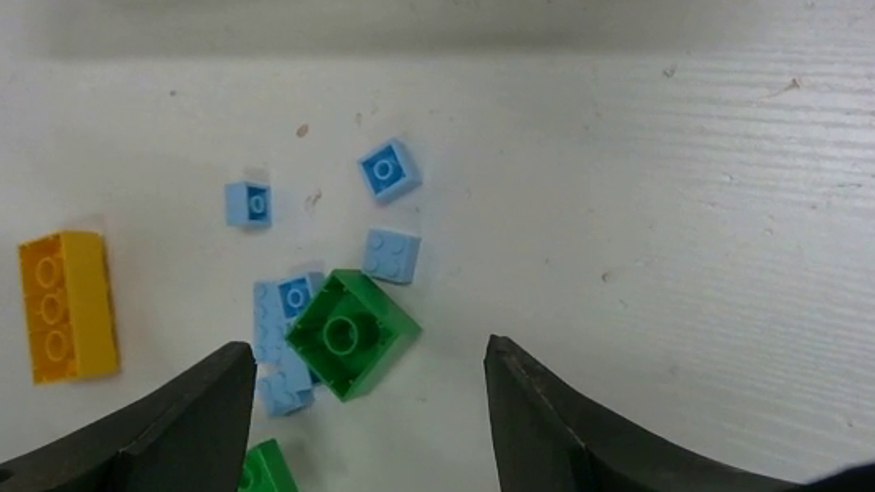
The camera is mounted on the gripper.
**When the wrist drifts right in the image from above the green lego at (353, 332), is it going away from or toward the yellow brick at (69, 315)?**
Away from

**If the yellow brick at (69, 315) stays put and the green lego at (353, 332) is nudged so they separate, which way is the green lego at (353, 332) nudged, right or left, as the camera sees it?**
Right

